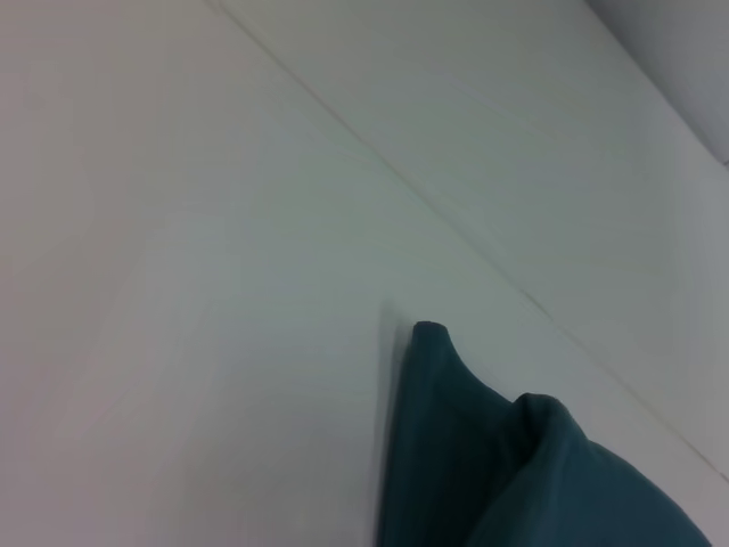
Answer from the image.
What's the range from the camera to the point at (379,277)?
273 mm
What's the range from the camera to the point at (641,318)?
444 mm
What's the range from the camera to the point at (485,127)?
421 mm
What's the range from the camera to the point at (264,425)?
200 mm
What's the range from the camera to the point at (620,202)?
532 mm
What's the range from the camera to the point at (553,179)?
456 mm
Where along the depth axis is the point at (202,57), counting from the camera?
262 mm
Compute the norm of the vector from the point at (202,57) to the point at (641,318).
319 mm
